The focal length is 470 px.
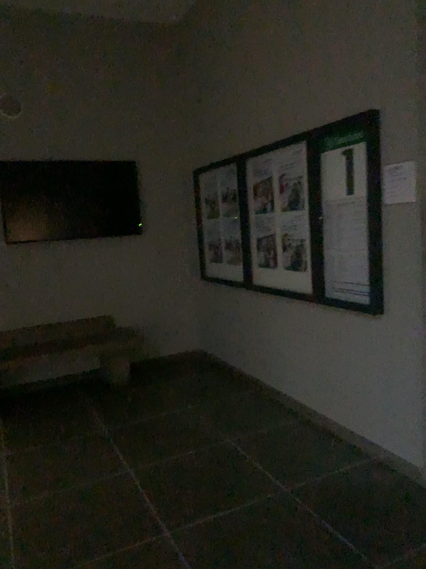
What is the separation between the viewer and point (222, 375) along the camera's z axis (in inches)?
179

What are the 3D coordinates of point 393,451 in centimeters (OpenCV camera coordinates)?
(104, 99, 271)

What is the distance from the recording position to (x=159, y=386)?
14.1 feet

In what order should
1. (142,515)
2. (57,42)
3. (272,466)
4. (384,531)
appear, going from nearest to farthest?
(384,531) < (142,515) < (272,466) < (57,42)

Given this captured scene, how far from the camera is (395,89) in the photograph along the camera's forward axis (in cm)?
242

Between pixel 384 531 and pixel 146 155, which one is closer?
pixel 384 531

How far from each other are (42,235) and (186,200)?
1.49 meters

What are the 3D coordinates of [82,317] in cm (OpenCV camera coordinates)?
(-129, 39, 468)

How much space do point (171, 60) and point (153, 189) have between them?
132 cm

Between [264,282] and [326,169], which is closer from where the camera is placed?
[326,169]

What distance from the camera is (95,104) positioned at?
4543 millimetres

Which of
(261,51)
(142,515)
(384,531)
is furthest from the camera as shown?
(261,51)

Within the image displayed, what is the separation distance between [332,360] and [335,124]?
1.50 metres

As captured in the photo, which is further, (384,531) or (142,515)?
(142,515)

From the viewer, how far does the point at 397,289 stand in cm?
256

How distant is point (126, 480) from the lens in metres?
2.75

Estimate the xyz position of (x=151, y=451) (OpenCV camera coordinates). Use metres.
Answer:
(-0.40, 1.13, 3.08)

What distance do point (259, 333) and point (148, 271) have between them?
4.95ft

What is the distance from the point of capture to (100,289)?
4.72 meters

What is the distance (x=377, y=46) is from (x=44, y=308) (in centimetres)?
355

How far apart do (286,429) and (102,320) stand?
2266 millimetres

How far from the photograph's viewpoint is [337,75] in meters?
2.79

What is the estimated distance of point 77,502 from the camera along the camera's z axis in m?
2.57
